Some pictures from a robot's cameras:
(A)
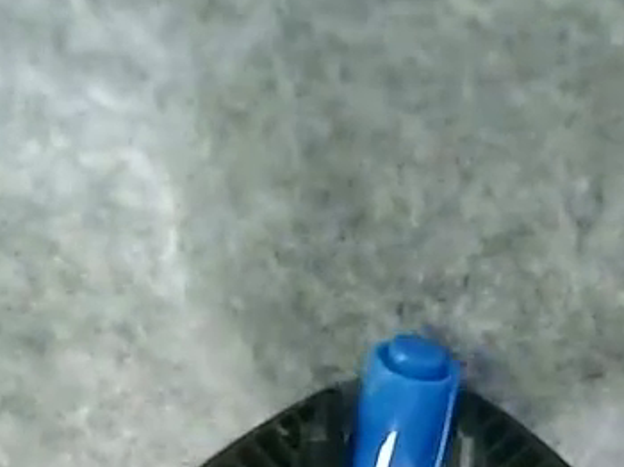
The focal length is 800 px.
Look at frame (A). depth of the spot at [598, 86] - 10.2 cm
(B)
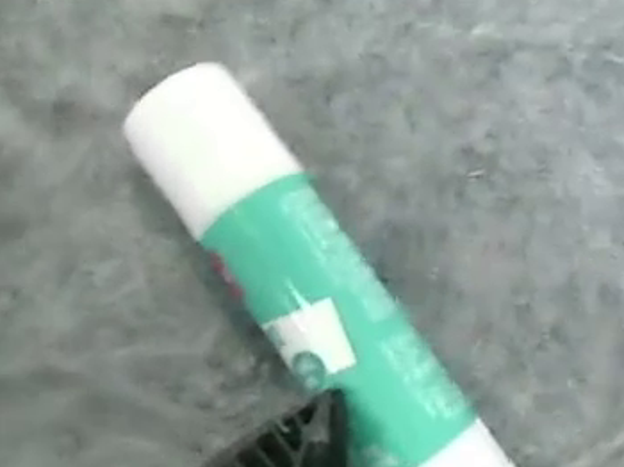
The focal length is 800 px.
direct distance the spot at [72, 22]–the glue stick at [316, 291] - 7.4 cm
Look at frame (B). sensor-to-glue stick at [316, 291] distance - 12.3 cm
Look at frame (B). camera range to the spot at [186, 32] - 15.8 cm
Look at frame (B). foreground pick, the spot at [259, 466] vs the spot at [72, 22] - the spot at [259, 466]
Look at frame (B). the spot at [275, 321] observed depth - 12.6 cm
